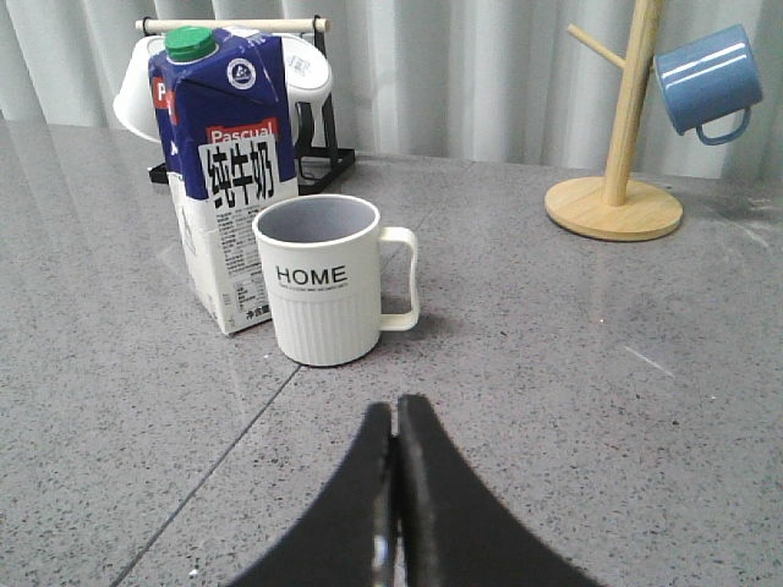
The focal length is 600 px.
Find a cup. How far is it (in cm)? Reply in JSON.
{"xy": [322, 278], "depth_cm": 37.3}
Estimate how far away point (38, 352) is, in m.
0.440
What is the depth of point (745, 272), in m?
0.503
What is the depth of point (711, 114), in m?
0.507
